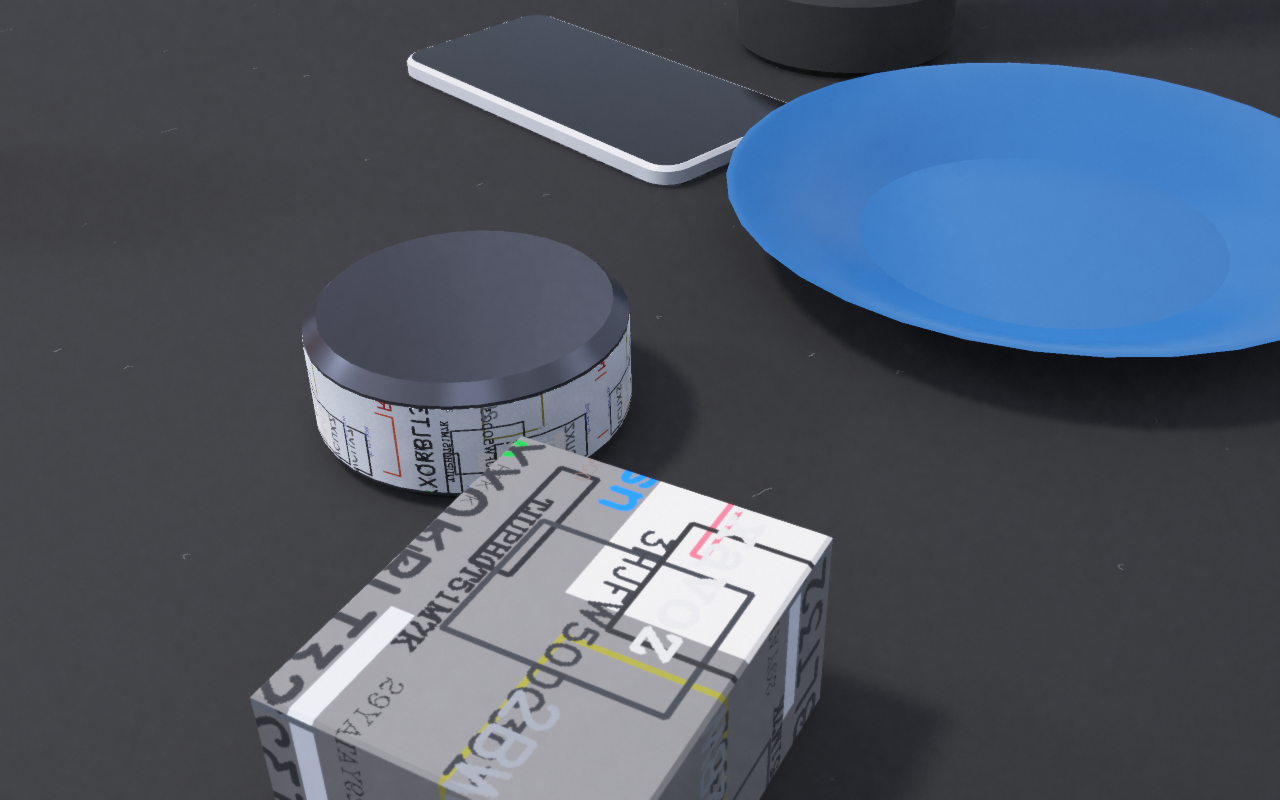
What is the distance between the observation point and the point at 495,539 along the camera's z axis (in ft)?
0.88

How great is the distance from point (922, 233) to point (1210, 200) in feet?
0.33

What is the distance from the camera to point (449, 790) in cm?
22.0

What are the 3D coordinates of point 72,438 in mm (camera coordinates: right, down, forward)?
(-152, 10, 375)

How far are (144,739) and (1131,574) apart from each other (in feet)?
0.73

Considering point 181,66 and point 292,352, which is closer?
point 292,352

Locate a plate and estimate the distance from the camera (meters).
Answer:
(1027, 206), 0.469 meters

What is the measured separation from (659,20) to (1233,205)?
0.28m

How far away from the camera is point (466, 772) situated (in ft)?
0.73

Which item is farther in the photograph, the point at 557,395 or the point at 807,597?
the point at 557,395

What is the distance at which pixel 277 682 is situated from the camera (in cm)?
23.8

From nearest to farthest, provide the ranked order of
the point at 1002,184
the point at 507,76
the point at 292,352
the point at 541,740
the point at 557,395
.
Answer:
the point at 541,740 → the point at 557,395 → the point at 292,352 → the point at 1002,184 → the point at 507,76

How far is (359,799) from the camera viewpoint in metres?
0.24

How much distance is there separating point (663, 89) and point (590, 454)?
234 mm

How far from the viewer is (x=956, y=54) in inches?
23.38

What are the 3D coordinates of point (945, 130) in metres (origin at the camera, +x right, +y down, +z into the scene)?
(0.111, -0.098, 0.507)

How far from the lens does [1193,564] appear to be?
1.072 feet

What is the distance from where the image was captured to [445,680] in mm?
238
